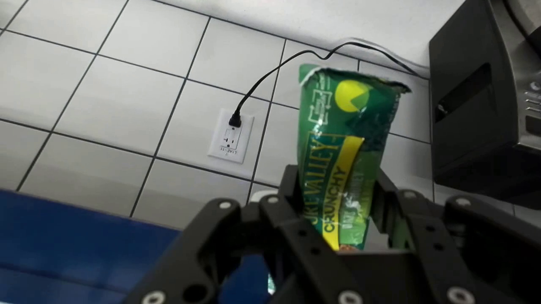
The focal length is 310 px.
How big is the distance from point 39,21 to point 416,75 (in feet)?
3.073

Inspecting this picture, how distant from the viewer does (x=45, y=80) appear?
0.641m

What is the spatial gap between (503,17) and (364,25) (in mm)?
278

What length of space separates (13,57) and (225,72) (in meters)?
0.441

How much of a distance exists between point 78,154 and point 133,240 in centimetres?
44.3

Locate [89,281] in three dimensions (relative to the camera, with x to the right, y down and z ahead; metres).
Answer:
(-0.135, 0.098, 0.227)

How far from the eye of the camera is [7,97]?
611 mm

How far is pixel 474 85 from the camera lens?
1.791ft

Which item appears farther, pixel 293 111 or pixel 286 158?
pixel 293 111

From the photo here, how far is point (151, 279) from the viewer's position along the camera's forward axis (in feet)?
0.269

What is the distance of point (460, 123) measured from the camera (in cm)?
55.3

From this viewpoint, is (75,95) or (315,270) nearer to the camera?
(315,270)

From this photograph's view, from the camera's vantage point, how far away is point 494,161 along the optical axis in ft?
1.584

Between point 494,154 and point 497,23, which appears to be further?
point 497,23

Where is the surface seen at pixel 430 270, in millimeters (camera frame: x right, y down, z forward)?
(40, 31, 79)

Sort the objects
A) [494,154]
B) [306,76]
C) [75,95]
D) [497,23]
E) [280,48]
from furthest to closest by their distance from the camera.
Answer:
[280,48] > [75,95] > [497,23] > [494,154] > [306,76]

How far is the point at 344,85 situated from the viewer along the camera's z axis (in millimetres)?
121

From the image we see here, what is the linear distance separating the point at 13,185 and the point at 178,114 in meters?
0.315

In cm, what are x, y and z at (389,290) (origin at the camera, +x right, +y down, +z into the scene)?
(3.0, 3.7, 8.1)

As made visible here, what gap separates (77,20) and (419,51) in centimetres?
82.6

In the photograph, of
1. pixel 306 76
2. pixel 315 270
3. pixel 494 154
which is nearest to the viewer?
pixel 315 270

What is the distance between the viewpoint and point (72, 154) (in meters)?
0.590

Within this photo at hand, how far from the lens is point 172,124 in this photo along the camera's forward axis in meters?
0.656
